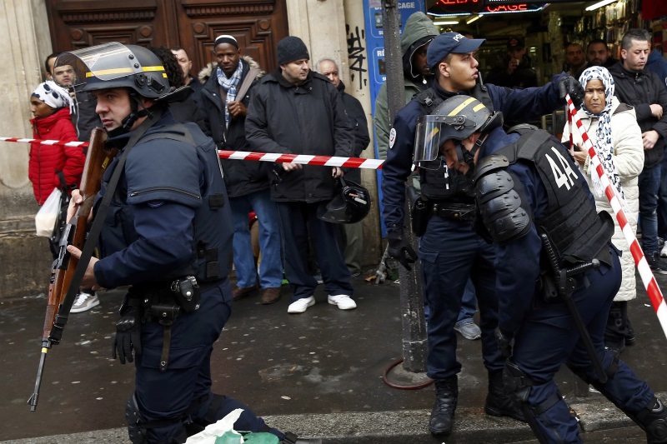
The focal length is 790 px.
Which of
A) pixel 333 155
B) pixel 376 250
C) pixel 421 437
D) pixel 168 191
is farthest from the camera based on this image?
pixel 376 250

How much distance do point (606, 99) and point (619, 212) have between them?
166 centimetres

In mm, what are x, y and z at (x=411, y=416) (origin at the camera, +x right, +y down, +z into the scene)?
(437, 1093, 4410)

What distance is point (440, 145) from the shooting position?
3.45 m

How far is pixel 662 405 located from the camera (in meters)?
3.63

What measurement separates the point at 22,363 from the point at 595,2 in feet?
24.5

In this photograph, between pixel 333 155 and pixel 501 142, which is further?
pixel 333 155

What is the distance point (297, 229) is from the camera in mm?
6562

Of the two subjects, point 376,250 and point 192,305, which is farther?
point 376,250

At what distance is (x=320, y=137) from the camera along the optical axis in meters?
6.50

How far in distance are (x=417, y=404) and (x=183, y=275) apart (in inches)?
76.0

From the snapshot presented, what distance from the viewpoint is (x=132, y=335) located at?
10.8ft

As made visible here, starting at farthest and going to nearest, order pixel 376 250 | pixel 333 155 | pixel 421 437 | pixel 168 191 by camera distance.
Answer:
pixel 376 250
pixel 333 155
pixel 421 437
pixel 168 191

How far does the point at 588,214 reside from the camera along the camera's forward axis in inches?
133

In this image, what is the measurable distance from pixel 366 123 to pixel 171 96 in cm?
369

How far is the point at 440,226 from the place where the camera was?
13.8 ft

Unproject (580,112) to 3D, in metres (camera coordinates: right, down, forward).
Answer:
(1.64, -0.72, 5.22)

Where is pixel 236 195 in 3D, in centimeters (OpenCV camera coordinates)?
(-83, -23, 676)

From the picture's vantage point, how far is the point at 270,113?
21.3ft

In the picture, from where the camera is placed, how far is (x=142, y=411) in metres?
3.38

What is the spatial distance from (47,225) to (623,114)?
4.49 metres

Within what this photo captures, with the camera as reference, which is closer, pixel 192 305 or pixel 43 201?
pixel 192 305

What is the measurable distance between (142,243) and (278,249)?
151 inches
